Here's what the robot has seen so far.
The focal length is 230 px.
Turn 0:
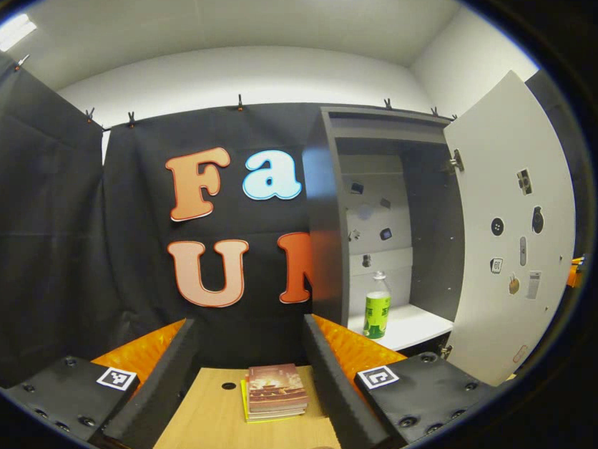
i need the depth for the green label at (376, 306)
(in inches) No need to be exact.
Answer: 21 in.
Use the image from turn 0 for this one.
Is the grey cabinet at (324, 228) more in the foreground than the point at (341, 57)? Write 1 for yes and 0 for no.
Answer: 1
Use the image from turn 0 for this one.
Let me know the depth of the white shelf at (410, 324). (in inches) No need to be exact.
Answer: 24 in.
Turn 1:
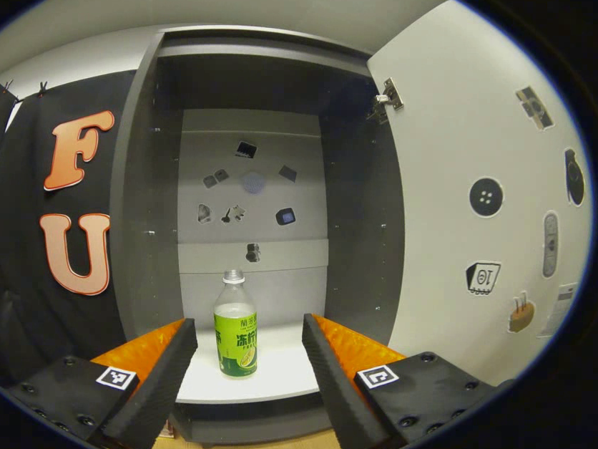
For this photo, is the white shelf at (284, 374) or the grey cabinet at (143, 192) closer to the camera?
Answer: The grey cabinet.
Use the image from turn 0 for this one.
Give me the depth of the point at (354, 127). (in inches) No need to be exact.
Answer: 19 in.
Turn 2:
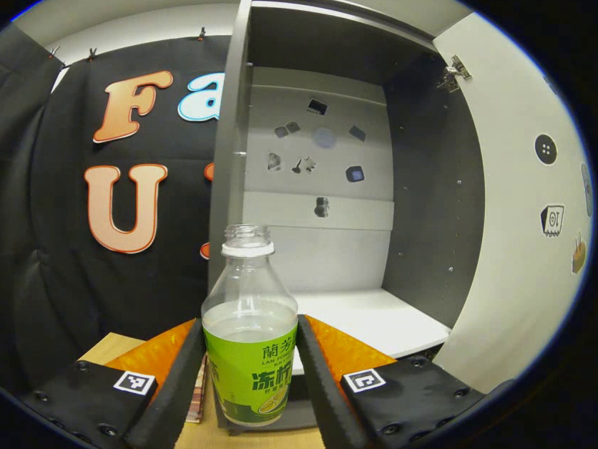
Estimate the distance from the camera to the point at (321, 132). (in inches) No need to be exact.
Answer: 20 in.
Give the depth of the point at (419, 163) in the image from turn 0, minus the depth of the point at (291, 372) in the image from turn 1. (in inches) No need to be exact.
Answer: 14 in.
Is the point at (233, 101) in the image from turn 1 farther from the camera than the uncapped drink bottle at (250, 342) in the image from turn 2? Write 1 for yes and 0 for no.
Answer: 1
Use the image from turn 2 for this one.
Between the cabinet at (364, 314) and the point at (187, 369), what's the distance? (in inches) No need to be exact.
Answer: 15 in.
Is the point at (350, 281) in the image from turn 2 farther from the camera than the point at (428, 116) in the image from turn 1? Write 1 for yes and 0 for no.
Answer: 1
